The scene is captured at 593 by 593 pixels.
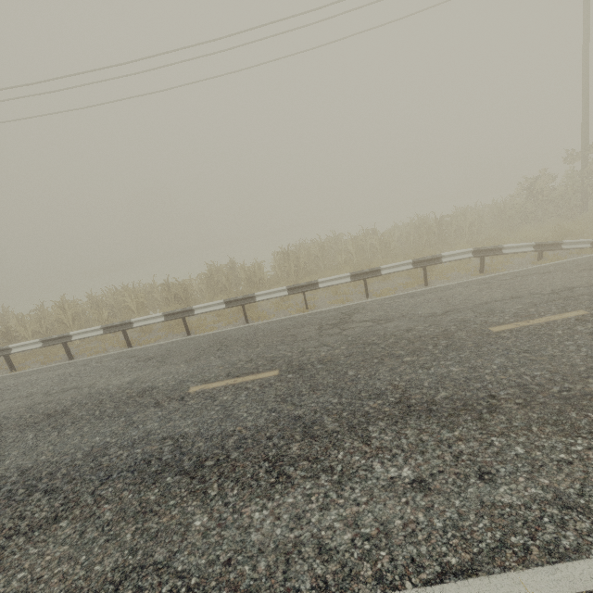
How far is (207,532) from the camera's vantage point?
301 cm

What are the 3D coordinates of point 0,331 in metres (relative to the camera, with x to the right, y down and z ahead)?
(-11.63, 1.37, 11.65)

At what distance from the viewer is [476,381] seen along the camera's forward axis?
169 inches

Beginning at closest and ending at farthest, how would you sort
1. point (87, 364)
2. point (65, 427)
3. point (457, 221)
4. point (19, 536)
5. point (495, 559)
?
point (495, 559) < point (19, 536) < point (65, 427) < point (87, 364) < point (457, 221)

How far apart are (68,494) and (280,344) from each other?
14.2 feet

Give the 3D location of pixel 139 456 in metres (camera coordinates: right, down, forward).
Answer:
(-2.25, 2.29, 4.25)

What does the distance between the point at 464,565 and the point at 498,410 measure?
1938mm

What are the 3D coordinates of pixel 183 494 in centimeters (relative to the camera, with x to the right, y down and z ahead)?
(-133, 233, 349)

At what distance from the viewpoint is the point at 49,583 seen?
2.86 m

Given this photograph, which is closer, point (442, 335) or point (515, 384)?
point (515, 384)

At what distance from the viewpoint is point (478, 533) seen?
253 cm

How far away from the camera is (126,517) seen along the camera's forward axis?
3.36 meters

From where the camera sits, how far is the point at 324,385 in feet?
16.3

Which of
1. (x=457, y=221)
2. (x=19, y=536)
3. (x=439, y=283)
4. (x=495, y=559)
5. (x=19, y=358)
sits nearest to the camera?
(x=495, y=559)

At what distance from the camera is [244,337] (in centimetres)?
805

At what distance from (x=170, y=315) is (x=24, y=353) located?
722 centimetres

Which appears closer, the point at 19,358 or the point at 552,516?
the point at 552,516

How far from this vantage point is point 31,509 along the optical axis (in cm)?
374

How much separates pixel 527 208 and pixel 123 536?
19.6m

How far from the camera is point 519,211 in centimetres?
1530

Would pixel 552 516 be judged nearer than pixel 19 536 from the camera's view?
Yes

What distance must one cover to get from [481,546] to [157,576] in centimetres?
285

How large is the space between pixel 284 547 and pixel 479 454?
7.28 feet
